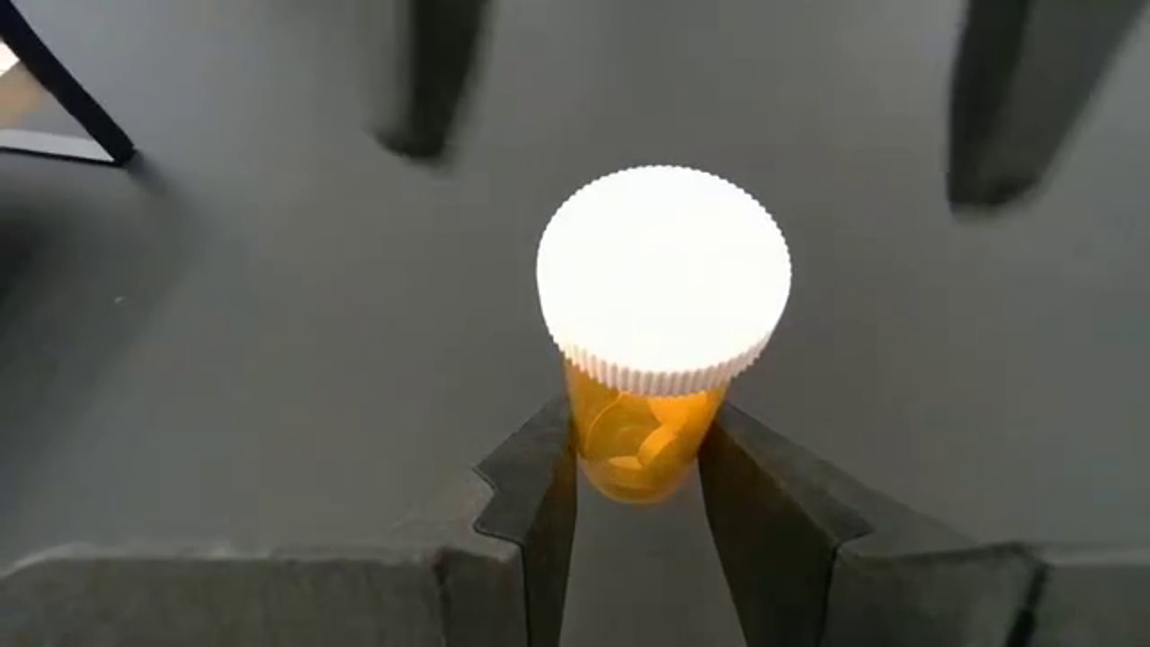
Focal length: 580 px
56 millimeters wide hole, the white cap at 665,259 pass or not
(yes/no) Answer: yes
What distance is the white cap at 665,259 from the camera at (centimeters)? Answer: Around 6.7 centimeters.
